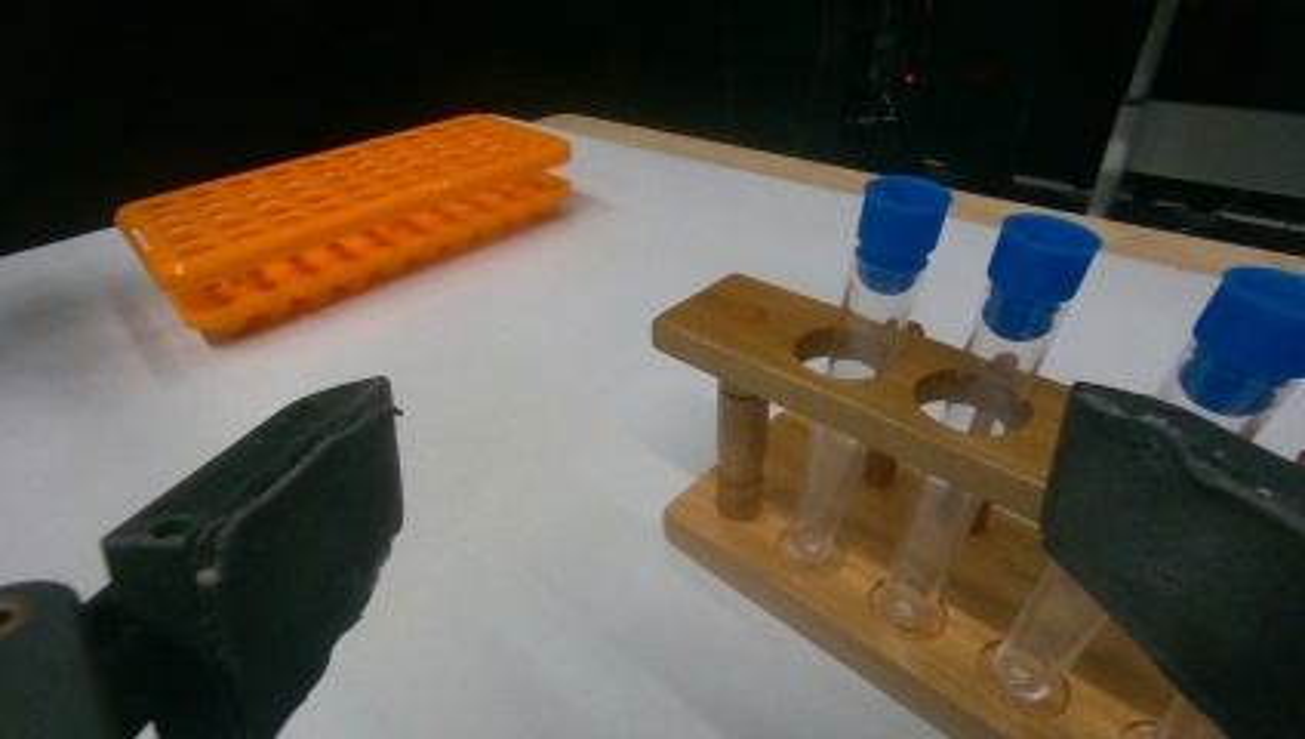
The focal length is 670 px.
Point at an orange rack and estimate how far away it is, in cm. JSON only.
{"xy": [266, 241], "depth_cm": 33.2}
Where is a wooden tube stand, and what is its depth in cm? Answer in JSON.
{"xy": [746, 327], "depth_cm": 16.5}
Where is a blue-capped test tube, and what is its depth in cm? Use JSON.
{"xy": [903, 207], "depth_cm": 12.3}
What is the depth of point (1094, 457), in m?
0.078
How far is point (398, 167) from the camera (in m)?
0.415
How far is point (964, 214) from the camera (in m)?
0.463
